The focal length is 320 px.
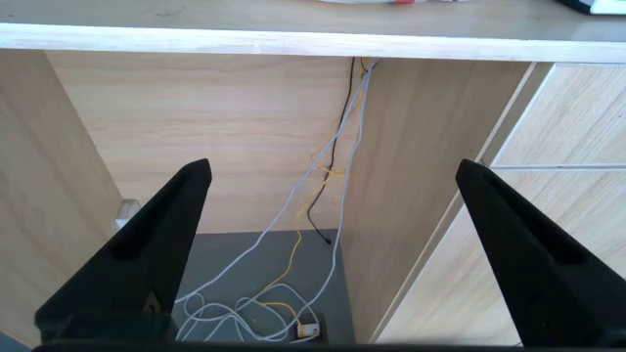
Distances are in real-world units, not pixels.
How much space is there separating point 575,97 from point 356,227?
2.287 ft

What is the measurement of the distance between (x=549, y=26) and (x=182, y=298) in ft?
3.69

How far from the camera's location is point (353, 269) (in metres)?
1.01

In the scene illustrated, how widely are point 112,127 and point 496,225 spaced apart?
0.96 metres

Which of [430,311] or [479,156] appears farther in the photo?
[430,311]

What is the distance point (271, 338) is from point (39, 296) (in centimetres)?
60.1

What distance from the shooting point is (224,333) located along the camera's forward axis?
0.99 m

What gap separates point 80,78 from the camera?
752 mm

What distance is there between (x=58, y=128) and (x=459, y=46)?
0.85 m

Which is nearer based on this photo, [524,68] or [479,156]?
[524,68]

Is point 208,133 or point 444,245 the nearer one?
point 444,245

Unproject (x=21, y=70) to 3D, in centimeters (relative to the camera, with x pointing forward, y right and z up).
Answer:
(64.7, -57.9, 22.7)

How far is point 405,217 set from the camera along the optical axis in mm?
607

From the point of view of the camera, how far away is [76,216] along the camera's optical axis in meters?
0.80

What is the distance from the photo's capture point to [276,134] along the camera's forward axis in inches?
35.74

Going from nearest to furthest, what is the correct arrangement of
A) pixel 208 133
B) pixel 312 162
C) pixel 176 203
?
1. pixel 176 203
2. pixel 208 133
3. pixel 312 162

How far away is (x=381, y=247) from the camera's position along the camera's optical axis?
739 millimetres

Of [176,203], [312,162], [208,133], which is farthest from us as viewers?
[312,162]

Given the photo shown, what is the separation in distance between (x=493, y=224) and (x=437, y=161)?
1.310 feet

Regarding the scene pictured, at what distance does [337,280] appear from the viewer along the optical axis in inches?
43.81

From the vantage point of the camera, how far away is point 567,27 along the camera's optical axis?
0.28 meters

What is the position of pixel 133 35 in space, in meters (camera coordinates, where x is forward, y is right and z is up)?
(0.223, -0.124, 0.103)

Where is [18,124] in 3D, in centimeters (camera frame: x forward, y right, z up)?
(64.0, -57.9, 12.0)
